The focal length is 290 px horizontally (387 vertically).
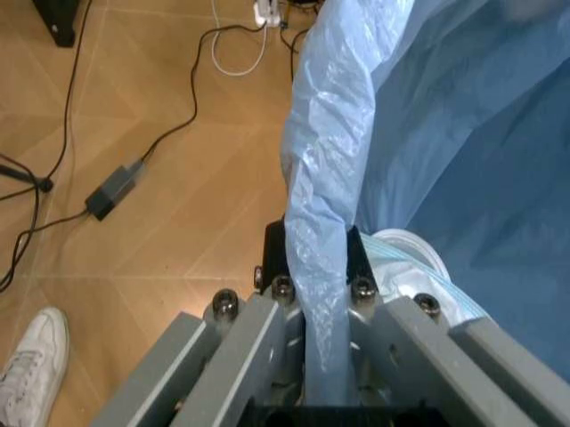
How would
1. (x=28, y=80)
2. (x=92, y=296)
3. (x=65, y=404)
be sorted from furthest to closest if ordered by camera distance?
(x=28, y=80) > (x=92, y=296) > (x=65, y=404)

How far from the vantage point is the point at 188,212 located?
858 millimetres

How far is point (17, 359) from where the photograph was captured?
0.627 m

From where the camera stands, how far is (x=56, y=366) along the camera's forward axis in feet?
2.166

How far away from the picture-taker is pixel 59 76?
97.0cm

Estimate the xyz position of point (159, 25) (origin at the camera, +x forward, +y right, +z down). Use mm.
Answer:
(1087, -474, -539)

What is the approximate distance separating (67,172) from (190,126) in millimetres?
374

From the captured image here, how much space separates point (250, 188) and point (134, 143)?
0.386 metres

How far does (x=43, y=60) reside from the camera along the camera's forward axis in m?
0.986

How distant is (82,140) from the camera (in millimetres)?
900

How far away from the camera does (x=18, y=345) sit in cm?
65.6

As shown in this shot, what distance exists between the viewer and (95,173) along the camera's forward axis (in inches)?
34.20

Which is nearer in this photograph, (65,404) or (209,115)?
(65,404)

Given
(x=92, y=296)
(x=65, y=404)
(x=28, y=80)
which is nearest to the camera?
(x=65, y=404)

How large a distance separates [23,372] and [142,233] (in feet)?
1.095

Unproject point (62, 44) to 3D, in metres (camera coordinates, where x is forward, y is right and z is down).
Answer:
(1.002, -0.777, -0.446)

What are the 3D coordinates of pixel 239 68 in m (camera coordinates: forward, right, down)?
(1.056, -0.168, -0.401)

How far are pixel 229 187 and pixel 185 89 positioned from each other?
33.1cm

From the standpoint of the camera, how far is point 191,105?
0.981m

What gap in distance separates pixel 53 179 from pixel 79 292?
0.290 metres

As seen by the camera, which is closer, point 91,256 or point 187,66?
point 91,256

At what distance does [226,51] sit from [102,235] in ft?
2.103

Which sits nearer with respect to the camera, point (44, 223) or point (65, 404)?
point (65, 404)
